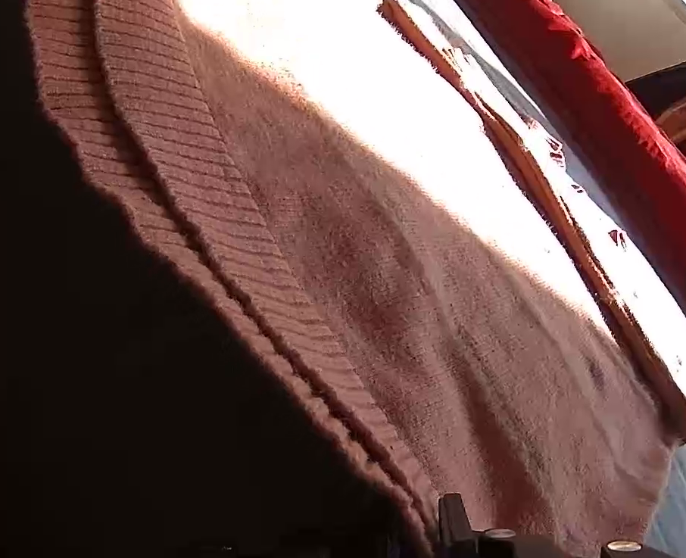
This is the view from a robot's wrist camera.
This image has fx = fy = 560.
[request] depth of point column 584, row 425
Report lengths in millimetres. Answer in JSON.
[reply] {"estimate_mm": 280}
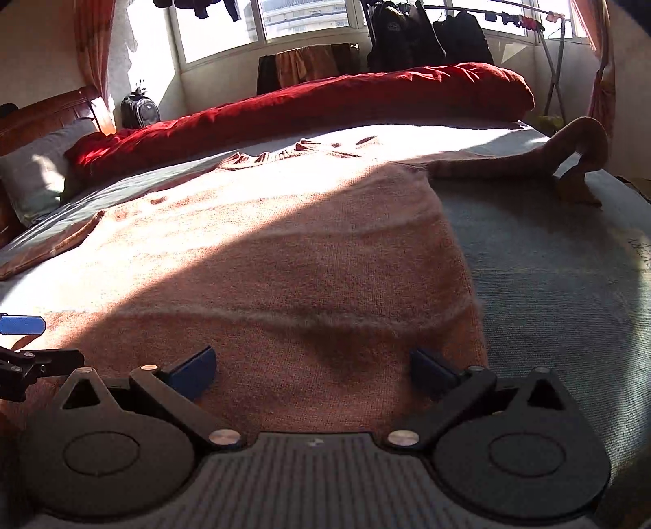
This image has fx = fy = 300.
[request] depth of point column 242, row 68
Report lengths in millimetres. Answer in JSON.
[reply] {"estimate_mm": 2035}
